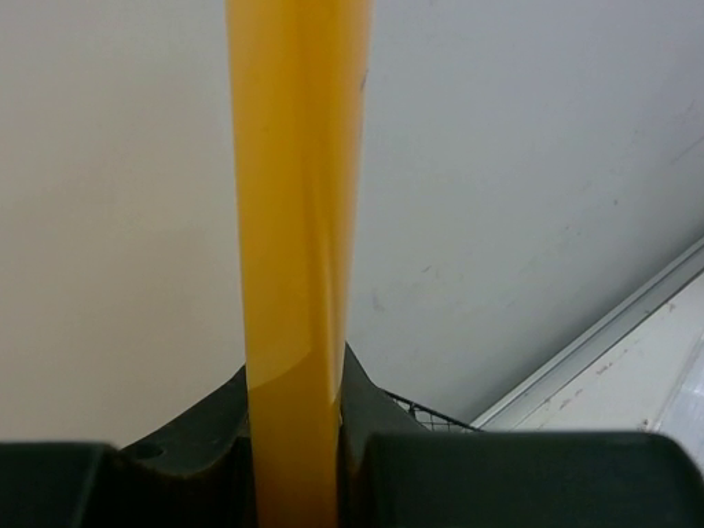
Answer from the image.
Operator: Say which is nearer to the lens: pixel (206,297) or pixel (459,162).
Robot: Pixel (206,297).
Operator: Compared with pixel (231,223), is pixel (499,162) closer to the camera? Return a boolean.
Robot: False
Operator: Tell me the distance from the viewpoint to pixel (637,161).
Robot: 28.3 inches.
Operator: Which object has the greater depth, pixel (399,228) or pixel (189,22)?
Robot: Pixel (399,228).
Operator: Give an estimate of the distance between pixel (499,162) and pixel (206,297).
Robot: 13.2 inches.
